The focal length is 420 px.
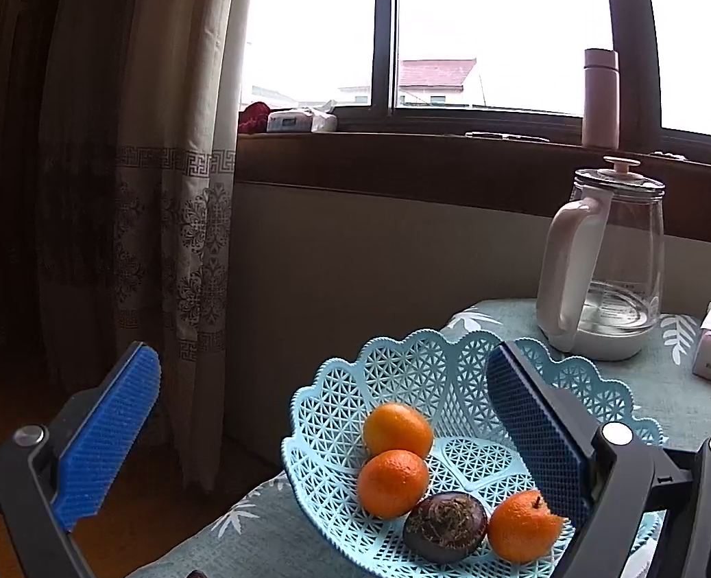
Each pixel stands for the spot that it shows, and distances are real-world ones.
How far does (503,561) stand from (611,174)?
378mm

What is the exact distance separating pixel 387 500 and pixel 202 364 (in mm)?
809

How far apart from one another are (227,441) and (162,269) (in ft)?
1.831

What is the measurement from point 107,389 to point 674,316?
63.3 centimetres

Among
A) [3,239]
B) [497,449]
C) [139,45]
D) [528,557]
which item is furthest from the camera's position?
[3,239]

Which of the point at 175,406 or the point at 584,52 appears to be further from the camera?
the point at 175,406

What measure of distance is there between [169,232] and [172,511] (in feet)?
2.416

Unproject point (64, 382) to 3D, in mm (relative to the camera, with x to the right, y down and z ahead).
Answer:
(-1037, 377, 1246)

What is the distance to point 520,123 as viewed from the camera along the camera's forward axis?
2.354 feet

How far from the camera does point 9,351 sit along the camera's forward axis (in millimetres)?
1209

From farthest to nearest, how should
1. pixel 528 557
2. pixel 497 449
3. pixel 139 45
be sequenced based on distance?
1. pixel 139 45
2. pixel 497 449
3. pixel 528 557

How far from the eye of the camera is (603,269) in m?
0.393

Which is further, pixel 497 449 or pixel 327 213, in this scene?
pixel 327 213

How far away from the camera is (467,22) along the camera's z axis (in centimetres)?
73.9

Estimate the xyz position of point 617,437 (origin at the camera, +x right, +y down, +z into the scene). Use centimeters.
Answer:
(5.4, 3.2, 7.1)

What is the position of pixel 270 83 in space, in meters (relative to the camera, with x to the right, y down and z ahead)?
(-0.218, -0.532, 0.994)

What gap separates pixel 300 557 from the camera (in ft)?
0.591

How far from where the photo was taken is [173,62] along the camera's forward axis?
0.799 meters

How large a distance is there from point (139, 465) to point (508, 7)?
1.510 metres

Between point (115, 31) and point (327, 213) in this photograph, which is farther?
point (115, 31)

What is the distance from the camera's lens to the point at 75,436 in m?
0.068

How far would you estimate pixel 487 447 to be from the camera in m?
0.269

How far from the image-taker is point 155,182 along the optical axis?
0.886 m
